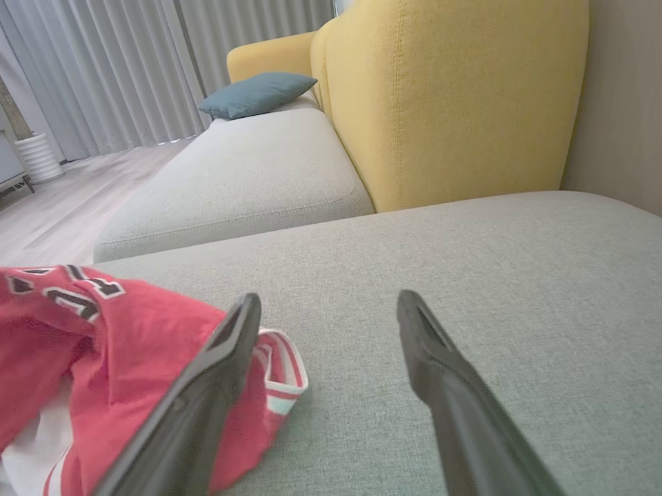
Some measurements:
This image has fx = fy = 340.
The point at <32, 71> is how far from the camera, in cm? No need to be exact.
320 centimetres
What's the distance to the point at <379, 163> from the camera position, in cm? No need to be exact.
62 centimetres
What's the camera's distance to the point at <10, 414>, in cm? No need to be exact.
19 centimetres
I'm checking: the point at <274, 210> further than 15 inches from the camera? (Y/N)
Y
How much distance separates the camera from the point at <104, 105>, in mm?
3409 millimetres
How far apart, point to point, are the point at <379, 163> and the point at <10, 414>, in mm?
573 millimetres
